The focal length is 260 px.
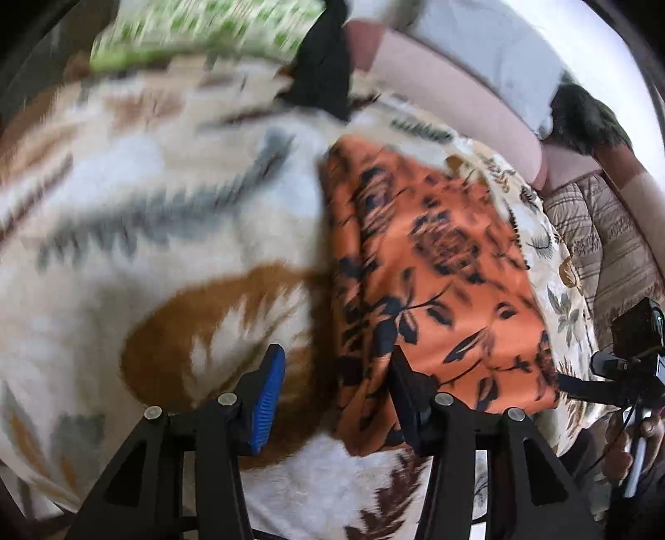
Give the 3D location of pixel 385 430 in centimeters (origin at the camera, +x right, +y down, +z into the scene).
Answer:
(2.4, 6.3, 9.7)

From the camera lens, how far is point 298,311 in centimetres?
15.1

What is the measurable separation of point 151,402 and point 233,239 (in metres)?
0.115

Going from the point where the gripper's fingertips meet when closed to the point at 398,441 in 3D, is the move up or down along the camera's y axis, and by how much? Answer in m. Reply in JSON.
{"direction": "down", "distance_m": 0.037}

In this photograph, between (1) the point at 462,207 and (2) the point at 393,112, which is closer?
(1) the point at 462,207

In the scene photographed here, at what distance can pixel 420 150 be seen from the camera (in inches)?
15.22

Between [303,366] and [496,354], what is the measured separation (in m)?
0.129

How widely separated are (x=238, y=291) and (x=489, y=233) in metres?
0.231

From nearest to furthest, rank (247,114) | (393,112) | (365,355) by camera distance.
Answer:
(365,355) < (247,114) < (393,112)

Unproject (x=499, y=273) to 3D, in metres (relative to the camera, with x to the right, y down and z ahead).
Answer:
(0.149, -0.011, 0.190)

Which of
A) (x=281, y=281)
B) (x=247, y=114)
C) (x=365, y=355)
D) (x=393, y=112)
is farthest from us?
(x=393, y=112)

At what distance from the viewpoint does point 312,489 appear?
10.8cm

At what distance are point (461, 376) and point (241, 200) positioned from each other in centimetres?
19.2

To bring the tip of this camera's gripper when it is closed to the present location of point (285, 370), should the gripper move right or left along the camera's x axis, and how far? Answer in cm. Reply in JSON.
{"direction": "left", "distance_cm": 2.4}

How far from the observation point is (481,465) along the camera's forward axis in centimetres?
14.5

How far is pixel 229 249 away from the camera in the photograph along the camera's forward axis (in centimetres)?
15.8

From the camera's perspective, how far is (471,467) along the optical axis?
4.4 centimetres

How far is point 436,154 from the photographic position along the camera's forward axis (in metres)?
0.407

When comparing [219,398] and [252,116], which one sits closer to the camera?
[219,398]

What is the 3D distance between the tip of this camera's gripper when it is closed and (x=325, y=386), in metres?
0.023

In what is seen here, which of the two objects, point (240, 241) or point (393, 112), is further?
point (393, 112)

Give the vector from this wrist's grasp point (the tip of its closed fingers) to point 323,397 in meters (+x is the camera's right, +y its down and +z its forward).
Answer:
(-0.004, 0.028, 0.002)

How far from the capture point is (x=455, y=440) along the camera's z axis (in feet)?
0.181

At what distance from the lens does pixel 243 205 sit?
0.176 metres

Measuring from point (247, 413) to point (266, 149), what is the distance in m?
0.196

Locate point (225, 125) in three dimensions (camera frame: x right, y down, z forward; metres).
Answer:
(-0.117, -0.176, 0.223)

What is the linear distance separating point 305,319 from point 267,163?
129 millimetres
